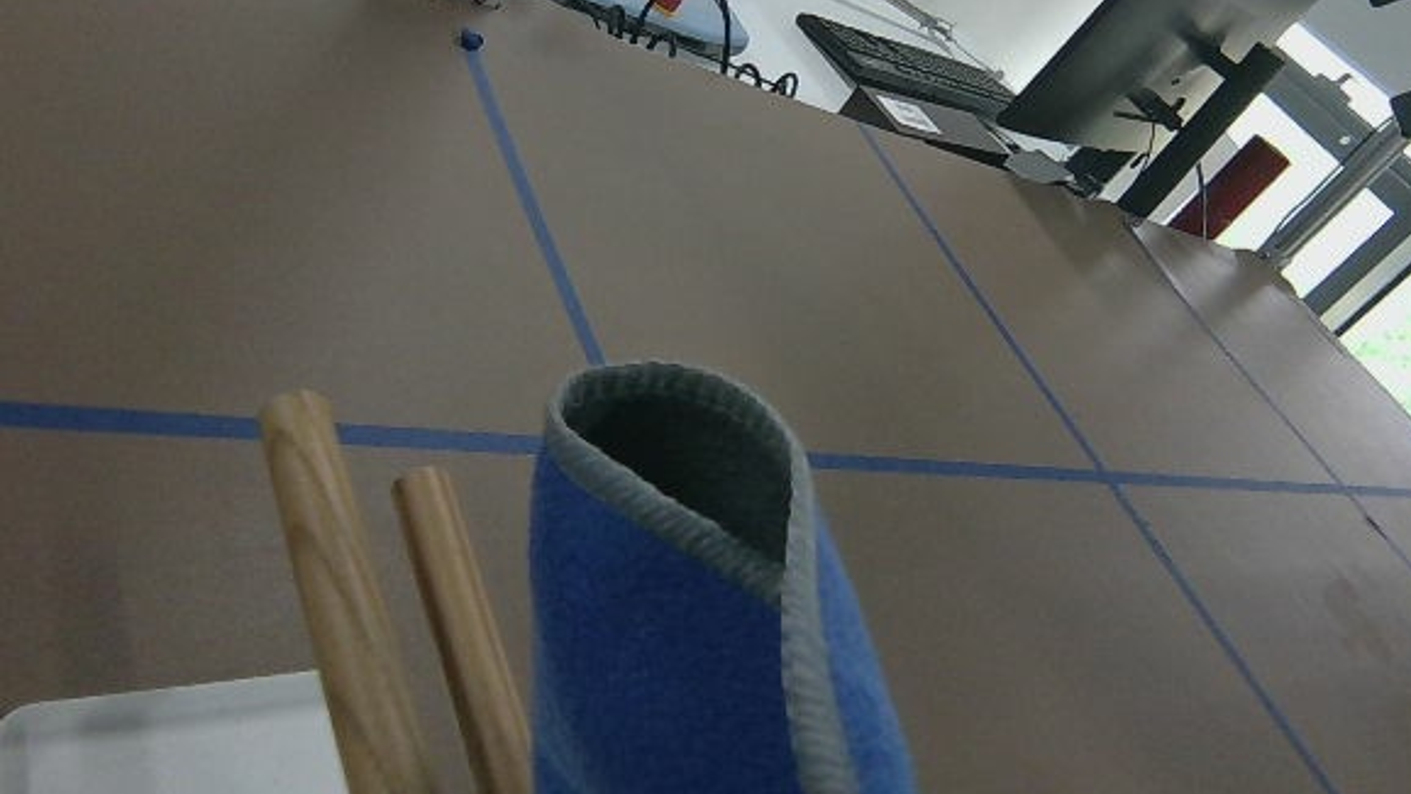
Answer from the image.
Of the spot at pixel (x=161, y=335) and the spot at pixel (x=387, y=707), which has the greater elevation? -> The spot at pixel (x=387, y=707).
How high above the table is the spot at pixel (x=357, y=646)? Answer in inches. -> 5.3 inches.
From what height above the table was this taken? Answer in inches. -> 13.0 inches.
